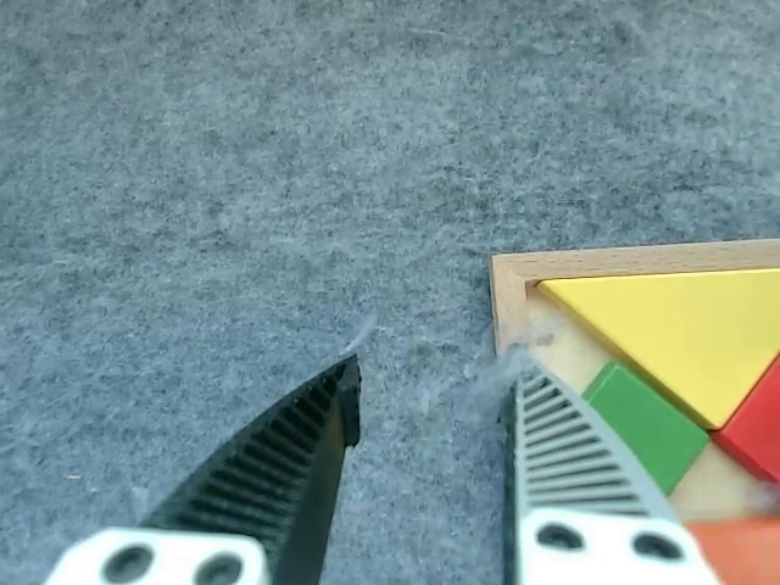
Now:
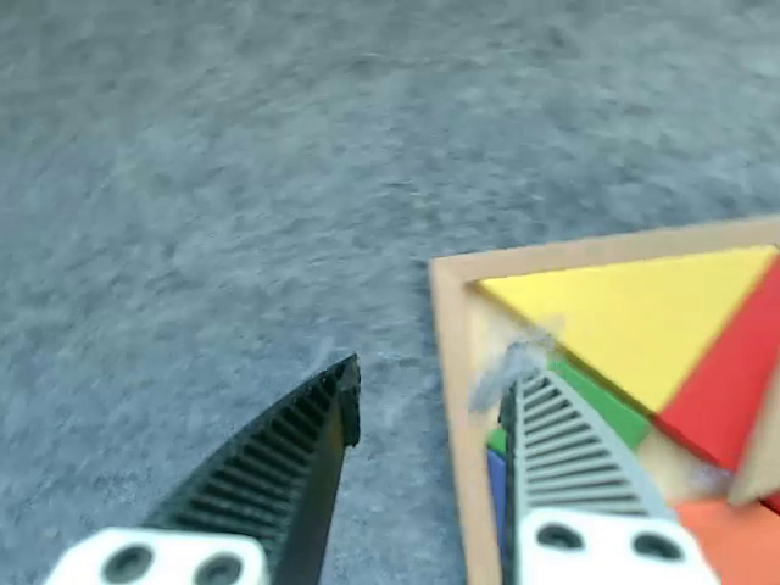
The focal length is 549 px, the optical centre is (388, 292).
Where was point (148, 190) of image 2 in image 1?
[196, 147]
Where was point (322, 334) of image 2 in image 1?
[365, 311]
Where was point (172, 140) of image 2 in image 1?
[225, 99]
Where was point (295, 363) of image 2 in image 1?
[335, 337]
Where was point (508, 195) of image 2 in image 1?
[564, 191]
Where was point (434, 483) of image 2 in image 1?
[465, 472]
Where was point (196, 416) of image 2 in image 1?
[231, 379]
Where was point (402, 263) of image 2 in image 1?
[450, 249]
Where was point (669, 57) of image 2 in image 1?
[735, 69]
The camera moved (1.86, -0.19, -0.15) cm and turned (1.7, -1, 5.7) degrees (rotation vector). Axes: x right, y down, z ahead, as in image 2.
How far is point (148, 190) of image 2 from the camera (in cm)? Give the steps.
Match in image 1: (196, 147)
Lens distortion: small
Without the rotation = (196, 147) rotated by (-1.7, 1, -5.7) degrees = (196, 184)
Disparity in x = 196 − 148 = 48 px
Pixels from centre = 196 − 388 = -192 px
Depth = (focal length × move right − pixels from centre × move ahead) ÷ disparity = (549 × 1.86 − (-192) × (-0.15)) ÷ 48 = (1021.14 − 28.8) ÷ 48 = 992.34 ÷ 48 = 20.7 cm
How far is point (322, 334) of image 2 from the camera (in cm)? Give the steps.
Match in image 1: (365, 311)
Lens distortion: small
Without the rotation = (365, 311) rotated by (-1.7, 1, -5.7) degrees = (377, 329)
Disparity in x = 377 − 322 = 55 px
Pixels from centre = 377 − 388 = -11 px
Depth = (focal length × move right − pixels from centre × move ahead) ÷ disparity = (549 × 1.86 − (-11) × (-0.15)) ÷ 55 = (1021.14 − 1.65) ÷ 55 = 1019.49 ÷ 55 = 18.5 cm
